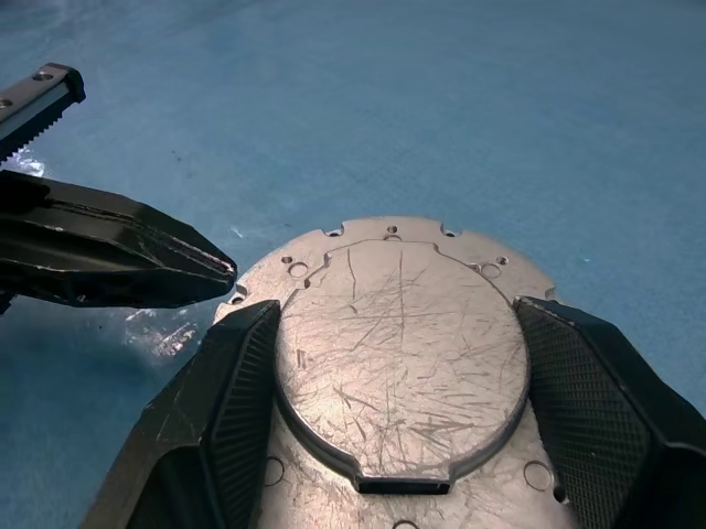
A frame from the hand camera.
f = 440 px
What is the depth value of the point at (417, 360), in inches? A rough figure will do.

It's roughly 4 inches from the lens.

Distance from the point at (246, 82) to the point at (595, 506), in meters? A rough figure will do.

~0.33 meters

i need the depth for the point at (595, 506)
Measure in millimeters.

Depth: 69 millimeters.

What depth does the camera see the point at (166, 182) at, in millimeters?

Somewhere near 245 millimeters.

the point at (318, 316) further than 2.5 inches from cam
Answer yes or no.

Yes.

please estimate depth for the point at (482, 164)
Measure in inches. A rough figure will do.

The camera is 9 inches from the point at (482, 164).

